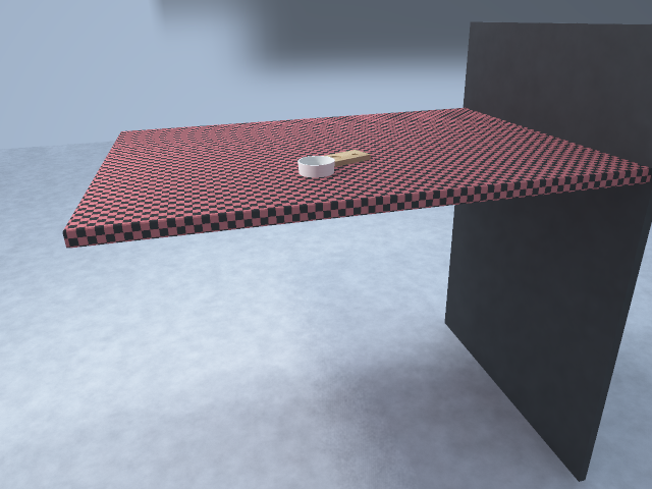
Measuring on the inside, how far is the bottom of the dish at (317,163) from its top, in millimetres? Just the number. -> 19
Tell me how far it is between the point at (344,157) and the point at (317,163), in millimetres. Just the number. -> 68
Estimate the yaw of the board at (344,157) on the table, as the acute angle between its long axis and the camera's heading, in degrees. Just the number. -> 56
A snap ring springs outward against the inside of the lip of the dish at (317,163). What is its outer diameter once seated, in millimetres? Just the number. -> 69
